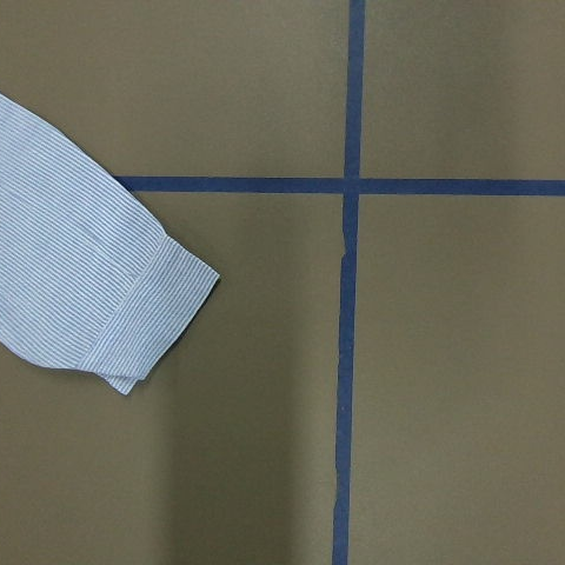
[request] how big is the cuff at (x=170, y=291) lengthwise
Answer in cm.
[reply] 10.1 centimetres
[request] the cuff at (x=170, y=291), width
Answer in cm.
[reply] 4.2 centimetres
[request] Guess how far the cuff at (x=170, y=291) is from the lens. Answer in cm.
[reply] 35.7 centimetres
